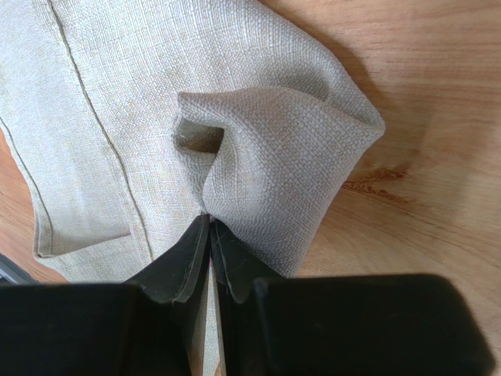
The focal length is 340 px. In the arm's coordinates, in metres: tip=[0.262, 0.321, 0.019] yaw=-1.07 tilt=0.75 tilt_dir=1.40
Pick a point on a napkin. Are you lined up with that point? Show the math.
Napkin: at (121, 86)
Where the gripper would land if lowered vertically: (221, 219)
Error right in the picture: about -0.055 m
Error up in the picture: about 0.055 m
Picture right, in the arm's axes = (cos(yaw), sin(yaw)) = (cos(-1.07), sin(-1.07)) = (0.480, -0.877)
Picture up, in the arm's axes = (-sin(yaw), cos(yaw)) = (0.877, 0.480)
Move = error right * picture right + error up * picture up = -0.055 * (0.480, -0.877) + 0.055 * (0.877, 0.480) = (0.022, 0.075) m
Goal = tip + move = (0.262, 0.321) + (0.022, 0.075) = (0.284, 0.396) m
Distance to move = sqrt(0.022^2 + 0.075^2) = 0.078 m
Lined up (within 0.02 m)? 0.078 >= 0.02, so no
